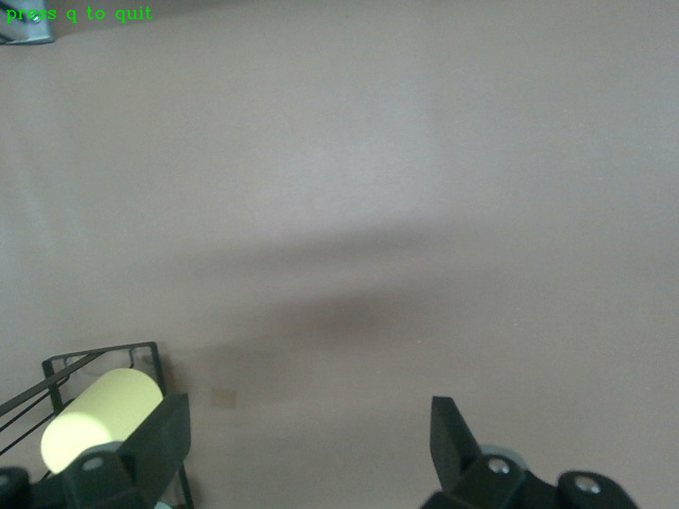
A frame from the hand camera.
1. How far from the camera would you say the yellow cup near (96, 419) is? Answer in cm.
32.9 cm
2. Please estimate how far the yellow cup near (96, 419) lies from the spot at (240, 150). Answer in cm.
28.7 cm
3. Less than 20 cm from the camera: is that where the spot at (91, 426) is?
no
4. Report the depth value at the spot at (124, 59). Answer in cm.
43.5 cm
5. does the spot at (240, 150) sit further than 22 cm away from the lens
yes
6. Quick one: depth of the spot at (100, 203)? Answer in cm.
45.3 cm
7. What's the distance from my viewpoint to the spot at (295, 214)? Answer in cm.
45.3 cm
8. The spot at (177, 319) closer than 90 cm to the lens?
yes
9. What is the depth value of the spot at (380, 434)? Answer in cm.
48.3 cm
